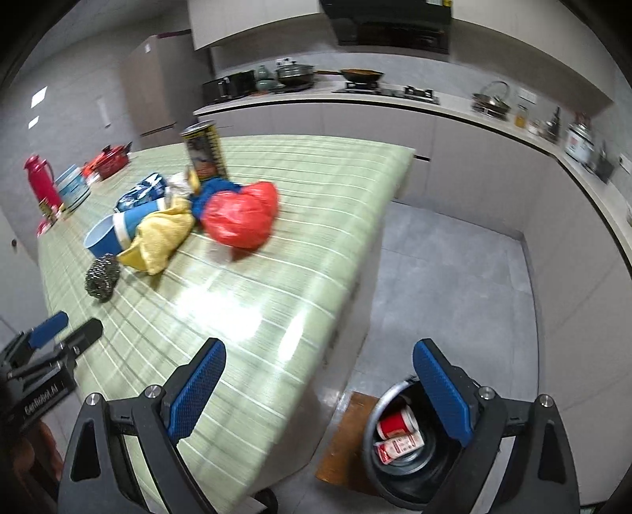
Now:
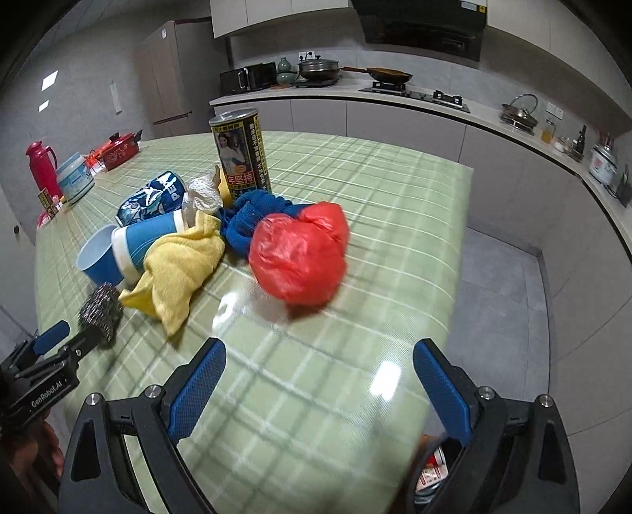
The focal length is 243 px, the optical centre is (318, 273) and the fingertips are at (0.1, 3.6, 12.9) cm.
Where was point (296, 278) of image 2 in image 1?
[232, 228]
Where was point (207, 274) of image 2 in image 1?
[181, 239]
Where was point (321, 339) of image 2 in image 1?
[250, 270]
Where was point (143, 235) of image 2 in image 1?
[135, 216]
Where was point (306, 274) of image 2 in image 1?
[239, 224]
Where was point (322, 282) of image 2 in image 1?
[251, 230]
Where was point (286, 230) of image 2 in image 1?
[228, 199]
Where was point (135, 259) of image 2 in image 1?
[130, 232]
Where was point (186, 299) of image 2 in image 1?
[164, 254]
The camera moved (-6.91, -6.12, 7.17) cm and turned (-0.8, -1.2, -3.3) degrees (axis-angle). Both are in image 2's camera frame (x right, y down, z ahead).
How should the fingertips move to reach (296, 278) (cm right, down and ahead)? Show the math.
Same point in image 1: (232, 228)
Lens distortion: too large to triangulate
Estimated depth ≈ 17.7 cm
Right of the camera = (x - centre x) × depth / focal length = (296 - 318) × 17.7 / 243 = -1.6 cm
Down from the camera = (y - centre y) × depth / focal length = (278 - 273) × 17.7 / 243 = 0.4 cm
From the fingertips = (right, down, depth) - fingertips = (-1.6, 0.4, 17.7) - (0.1, 3.6, 12.9) = (-1.7, -3.2, 4.8) cm
Between the fingers? no
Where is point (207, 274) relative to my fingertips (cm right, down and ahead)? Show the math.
Same point in image 1: (181, 239)
Lens distortion: too large to triangulate
Estimated depth ≈ 21.9 cm
Right of the camera ≈ -10.7 cm
Down from the camera ≈ 0.1 cm
From the fingertips = (right, down, depth) - fingertips = (-10.7, 0.1, 21.9) - (0.1, 3.6, 12.9) = (-10.8, -3.5, 9.0) cm
Between the fingers? no
